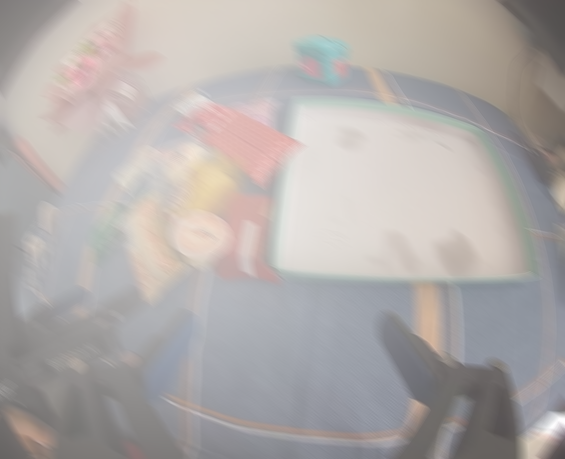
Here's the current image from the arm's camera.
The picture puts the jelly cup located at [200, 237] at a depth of 15.9 centimetres.
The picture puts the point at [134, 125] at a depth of 37.5 centimetres.
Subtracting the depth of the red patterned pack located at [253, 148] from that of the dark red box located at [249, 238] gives -2.9 centimetres.
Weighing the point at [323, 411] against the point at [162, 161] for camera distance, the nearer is the point at [323, 411].
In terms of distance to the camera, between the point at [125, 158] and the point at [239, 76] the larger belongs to the point at [239, 76].
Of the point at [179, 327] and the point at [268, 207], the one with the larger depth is the point at [268, 207].
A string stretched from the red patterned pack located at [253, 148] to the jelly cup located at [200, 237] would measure 10.9 centimetres.
